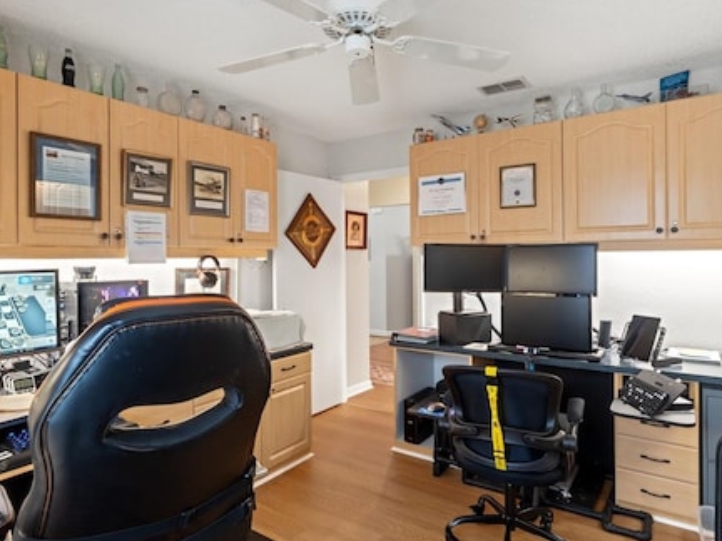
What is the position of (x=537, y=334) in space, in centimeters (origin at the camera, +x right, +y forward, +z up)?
(105, 283, -38)

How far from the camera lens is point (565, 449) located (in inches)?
79.0

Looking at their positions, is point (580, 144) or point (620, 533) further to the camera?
point (580, 144)

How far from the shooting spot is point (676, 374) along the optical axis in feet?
7.86

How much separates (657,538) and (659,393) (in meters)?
0.78

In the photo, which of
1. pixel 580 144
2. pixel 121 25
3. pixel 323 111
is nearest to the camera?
pixel 121 25

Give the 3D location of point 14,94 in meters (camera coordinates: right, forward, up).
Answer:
(-1.56, 2.12, 0.79)

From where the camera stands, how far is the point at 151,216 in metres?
2.66

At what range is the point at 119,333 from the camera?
0.89 meters

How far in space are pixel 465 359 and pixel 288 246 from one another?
1.66m

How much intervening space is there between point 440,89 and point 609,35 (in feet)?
3.49

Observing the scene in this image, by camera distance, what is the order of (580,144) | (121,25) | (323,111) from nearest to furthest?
(121,25) → (580,144) → (323,111)

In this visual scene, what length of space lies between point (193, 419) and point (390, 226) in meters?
6.69

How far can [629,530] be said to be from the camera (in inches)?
94.9

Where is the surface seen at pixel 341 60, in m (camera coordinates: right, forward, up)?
(-0.11, 2.72, 1.21)

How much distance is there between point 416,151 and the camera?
3.54 meters

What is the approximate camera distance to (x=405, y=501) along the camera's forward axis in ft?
9.02

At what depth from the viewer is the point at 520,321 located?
9.46ft

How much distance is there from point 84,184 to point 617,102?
3108 millimetres

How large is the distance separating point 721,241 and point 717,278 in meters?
0.35

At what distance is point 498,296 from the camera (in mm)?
3503

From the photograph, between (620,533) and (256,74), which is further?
(256,74)

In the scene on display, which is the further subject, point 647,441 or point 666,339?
point 666,339
